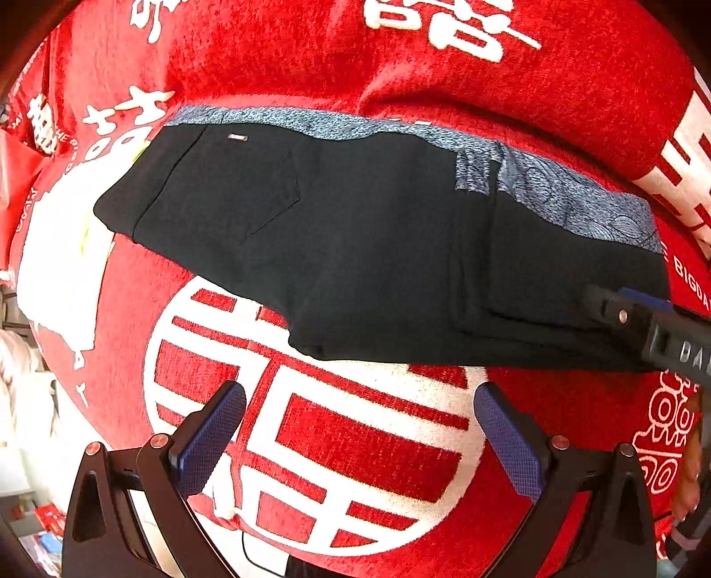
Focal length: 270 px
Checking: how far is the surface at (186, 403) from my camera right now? I'd estimate 18.9 centimeters.
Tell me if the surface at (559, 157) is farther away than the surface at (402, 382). yes
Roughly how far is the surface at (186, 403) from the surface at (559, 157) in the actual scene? My estimate is 47.0 centimeters.
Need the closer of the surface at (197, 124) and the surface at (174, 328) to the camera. The surface at (174, 328) is closest.
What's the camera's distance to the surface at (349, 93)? The surface at (349, 93) sits about 26.3 centimeters away.
